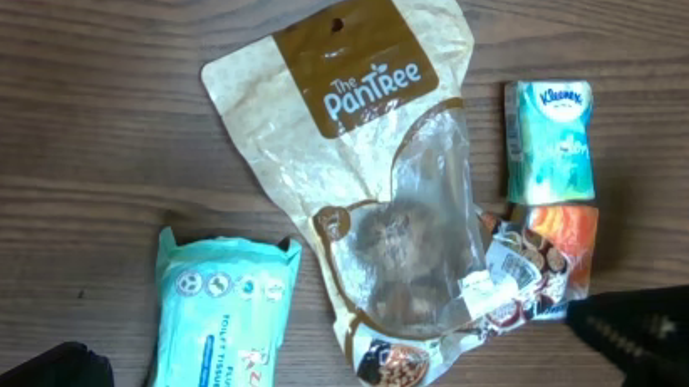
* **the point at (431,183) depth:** 303 millimetres.
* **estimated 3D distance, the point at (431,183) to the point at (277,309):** 112 millimetres.
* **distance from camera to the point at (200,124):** 300 millimetres.
